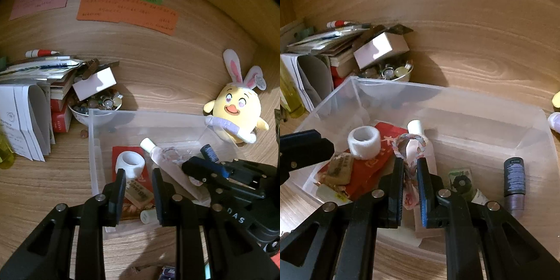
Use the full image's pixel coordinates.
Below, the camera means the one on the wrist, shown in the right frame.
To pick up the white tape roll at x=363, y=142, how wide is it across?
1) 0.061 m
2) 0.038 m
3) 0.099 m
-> 2
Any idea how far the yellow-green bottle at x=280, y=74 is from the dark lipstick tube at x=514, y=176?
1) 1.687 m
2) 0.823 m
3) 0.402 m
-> 3
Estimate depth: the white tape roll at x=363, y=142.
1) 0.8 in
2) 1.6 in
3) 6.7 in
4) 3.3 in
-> 3
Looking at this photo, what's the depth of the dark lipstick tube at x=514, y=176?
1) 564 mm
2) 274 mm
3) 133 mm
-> 3
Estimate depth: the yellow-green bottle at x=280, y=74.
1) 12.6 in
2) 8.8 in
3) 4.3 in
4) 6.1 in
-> 2
